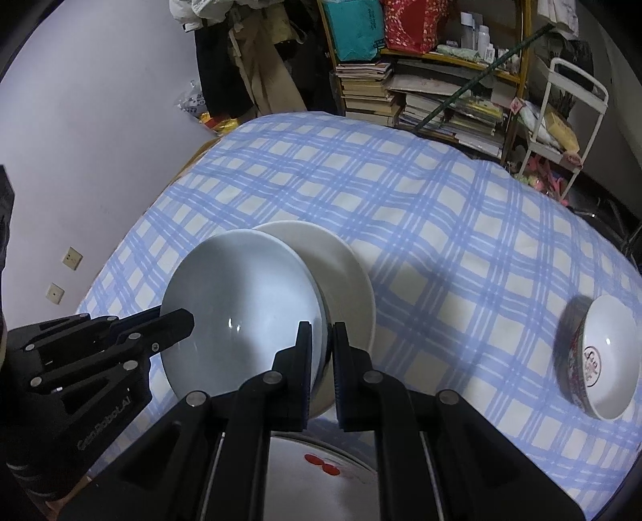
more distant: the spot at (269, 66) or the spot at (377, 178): spot at (269, 66)
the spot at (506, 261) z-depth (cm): 18.9
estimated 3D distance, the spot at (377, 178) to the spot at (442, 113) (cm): 72.5
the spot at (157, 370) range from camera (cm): 20.9
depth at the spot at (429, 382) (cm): 16.0
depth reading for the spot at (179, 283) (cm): 13.7
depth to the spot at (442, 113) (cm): 68.8
